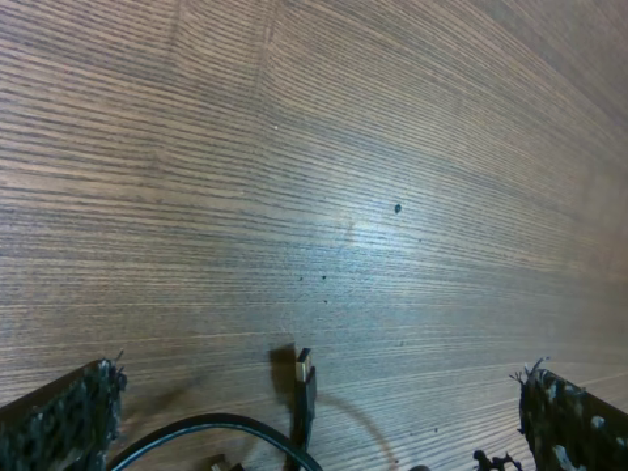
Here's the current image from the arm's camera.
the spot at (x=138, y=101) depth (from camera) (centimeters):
15.5
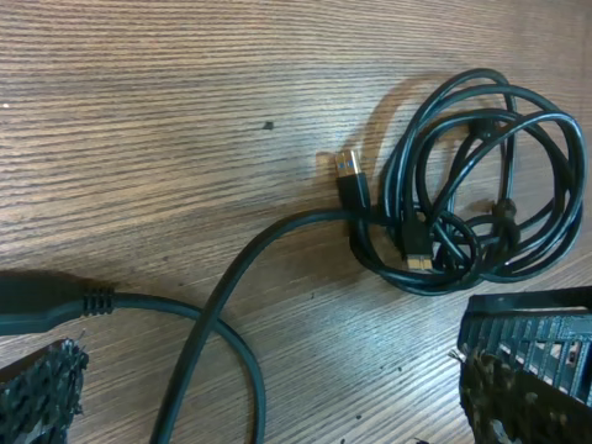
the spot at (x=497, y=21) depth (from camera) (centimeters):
28.3
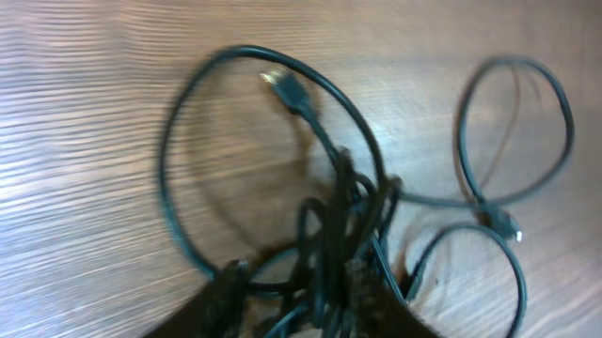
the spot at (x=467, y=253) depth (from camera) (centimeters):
26.3
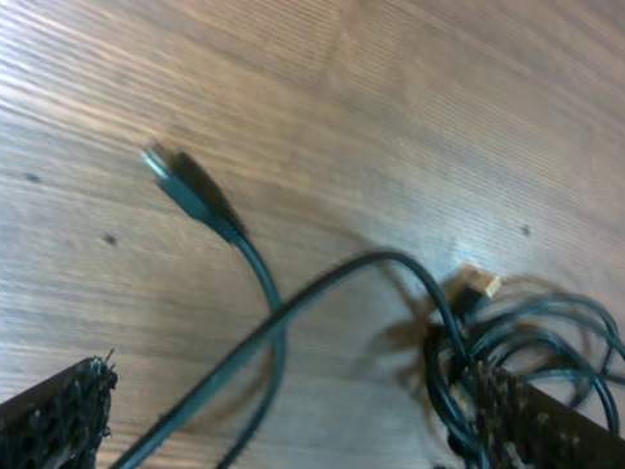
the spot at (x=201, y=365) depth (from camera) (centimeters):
19.7
